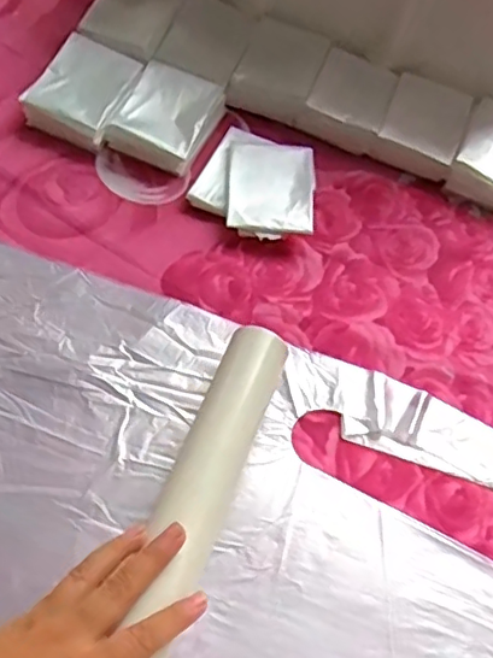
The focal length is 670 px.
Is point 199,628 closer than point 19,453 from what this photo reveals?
Yes

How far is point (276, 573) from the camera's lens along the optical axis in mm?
386

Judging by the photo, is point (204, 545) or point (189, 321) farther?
point (189, 321)

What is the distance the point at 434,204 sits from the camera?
0.562m

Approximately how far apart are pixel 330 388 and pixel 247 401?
7.2 cm

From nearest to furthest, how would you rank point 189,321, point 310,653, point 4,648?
1. point 4,648
2. point 310,653
3. point 189,321

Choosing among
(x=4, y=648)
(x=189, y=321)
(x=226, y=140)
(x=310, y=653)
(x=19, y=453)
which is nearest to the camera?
(x=4, y=648)

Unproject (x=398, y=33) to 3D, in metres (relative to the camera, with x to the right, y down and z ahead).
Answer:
(0.118, -0.227, 0.575)

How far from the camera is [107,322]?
0.468 meters

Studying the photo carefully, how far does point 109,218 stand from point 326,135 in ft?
0.622

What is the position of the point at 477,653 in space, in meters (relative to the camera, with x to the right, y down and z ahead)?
(0.135, 0.188, 0.371)

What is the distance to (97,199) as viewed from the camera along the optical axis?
0.527 meters

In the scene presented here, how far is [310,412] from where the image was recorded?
17.67 inches

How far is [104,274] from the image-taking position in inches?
19.38

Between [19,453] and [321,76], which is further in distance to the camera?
[321,76]

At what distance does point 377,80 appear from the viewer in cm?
59.4

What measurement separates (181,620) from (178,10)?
1.558 ft

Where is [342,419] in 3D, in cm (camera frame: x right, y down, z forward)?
(6.4, 6.1, 44.5)

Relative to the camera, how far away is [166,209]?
1.743 feet

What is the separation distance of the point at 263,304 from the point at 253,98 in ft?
0.632

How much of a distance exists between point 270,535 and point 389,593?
7.8 cm

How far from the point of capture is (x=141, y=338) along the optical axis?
0.465 m

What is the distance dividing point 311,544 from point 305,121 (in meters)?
0.345
